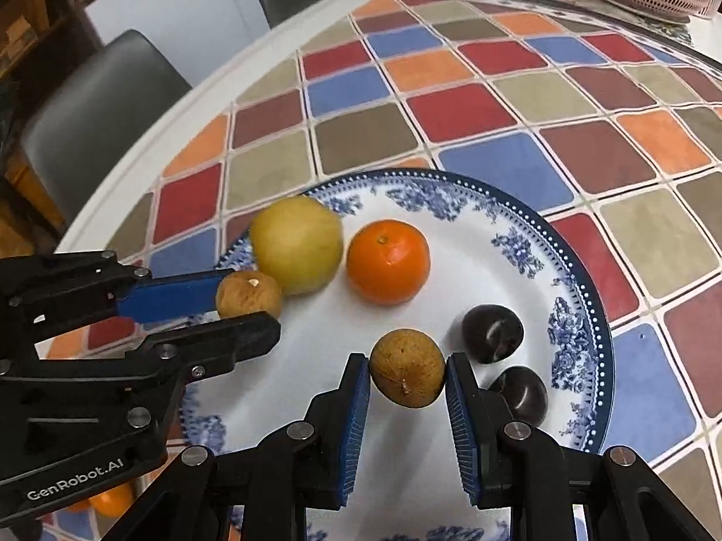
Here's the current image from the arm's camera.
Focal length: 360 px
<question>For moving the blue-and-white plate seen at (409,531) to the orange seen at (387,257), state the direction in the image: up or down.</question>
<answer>Up</answer>
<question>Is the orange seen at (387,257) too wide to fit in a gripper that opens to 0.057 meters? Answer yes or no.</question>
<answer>No</answer>
